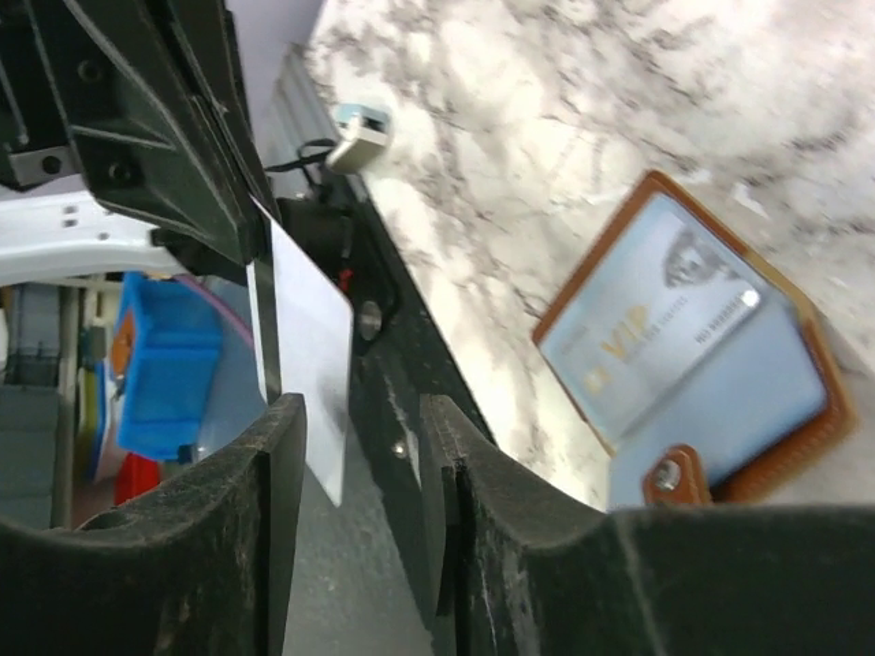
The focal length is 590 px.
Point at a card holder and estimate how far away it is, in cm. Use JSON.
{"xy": [678, 340], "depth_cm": 23.4}
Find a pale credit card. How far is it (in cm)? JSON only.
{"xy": [666, 299], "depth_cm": 23.9}
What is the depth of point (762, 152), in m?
0.22
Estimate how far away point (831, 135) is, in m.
0.20
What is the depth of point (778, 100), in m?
0.21
